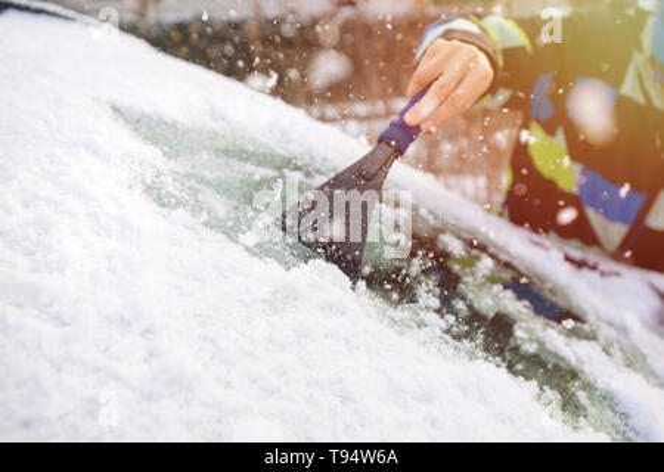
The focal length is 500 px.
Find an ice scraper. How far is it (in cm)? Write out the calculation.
Location: (343, 196)
Endpoints: (315, 251), (427, 87)
Size in pixels = √((427 - 315)² + (251 - 87)²) = 199 px
Real size ≈ 20.0 cm
Depth = focal length × real size / size in pixels = 500 × 20.0 / 199 = 50.3 cm
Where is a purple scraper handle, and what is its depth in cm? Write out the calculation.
Location: (402, 127)
Endpoints: (394, 143), (430, 86)
Size in pixels = √((430 - 394)² + (143 - 86)²) = 67 px
Real size ≈ 7.5 cm
Depth = focal length × real size / size in pixels = 500 × 7.5 / 67 = 56.0 cm
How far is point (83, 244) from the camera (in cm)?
35.1
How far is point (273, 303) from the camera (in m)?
0.366
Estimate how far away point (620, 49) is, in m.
0.727
